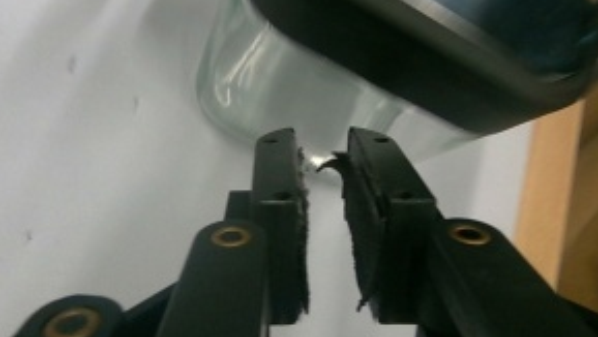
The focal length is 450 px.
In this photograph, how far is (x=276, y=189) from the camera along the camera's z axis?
3.34 inches

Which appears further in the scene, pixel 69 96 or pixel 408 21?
pixel 69 96

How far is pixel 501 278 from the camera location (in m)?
0.064

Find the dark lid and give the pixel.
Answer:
(431, 9)

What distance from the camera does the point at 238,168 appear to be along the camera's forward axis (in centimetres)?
15.2

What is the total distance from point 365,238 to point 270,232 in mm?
20

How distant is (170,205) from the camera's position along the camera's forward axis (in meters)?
0.141

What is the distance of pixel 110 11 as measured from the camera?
5.91 inches

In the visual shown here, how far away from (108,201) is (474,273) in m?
0.109

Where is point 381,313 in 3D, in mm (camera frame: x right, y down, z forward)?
(15, 27, 84)

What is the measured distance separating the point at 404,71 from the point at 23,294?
0.381ft

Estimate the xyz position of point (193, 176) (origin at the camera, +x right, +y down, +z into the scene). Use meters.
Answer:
(-0.034, 0.003, 0.146)

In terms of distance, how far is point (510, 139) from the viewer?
20.1 cm

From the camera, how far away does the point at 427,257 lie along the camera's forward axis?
0.253ft

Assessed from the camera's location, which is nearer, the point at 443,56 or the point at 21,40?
the point at 443,56

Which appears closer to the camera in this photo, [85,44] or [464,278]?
[464,278]

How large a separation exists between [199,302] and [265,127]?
105 millimetres

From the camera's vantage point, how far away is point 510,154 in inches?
7.84
